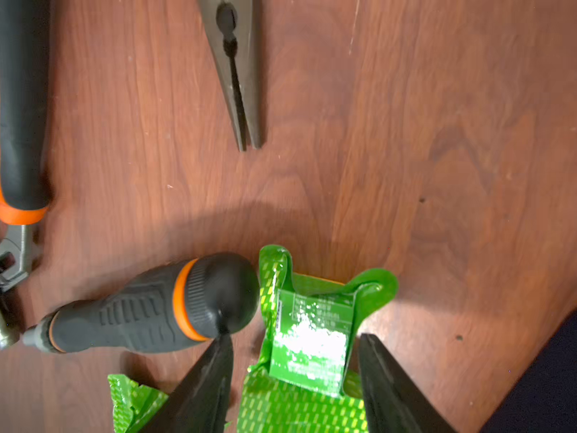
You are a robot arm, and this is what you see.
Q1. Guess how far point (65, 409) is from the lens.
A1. 26.7 centimeters

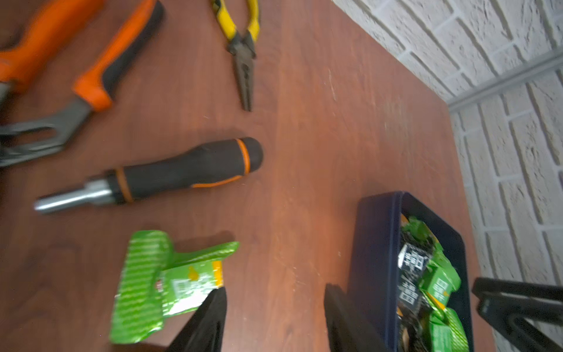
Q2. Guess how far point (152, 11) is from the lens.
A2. 16.6 centimeters

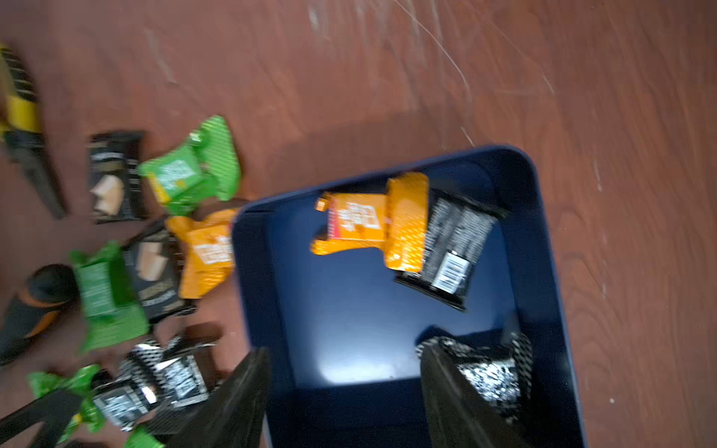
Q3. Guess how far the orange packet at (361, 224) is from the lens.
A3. 18.1 centimeters

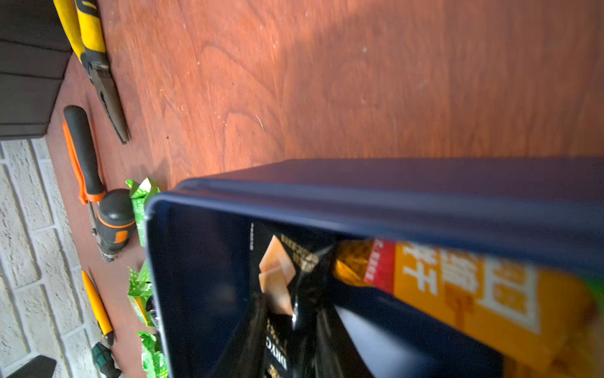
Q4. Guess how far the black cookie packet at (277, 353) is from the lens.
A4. 8.1 centimeters

